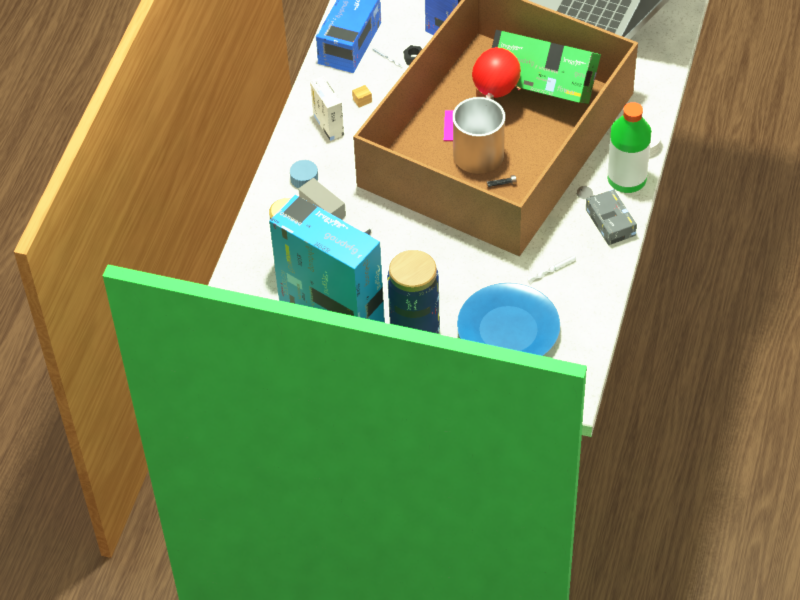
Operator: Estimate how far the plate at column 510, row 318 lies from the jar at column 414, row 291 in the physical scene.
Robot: 0.20 m.
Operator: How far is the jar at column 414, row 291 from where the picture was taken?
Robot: 2.96 m.
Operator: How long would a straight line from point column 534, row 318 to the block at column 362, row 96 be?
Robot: 0.53 m.
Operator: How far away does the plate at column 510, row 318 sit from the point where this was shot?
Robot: 3.09 m.
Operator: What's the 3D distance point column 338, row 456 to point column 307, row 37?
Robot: 1.83 m.
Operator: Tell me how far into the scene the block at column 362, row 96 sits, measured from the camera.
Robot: 3.36 m.
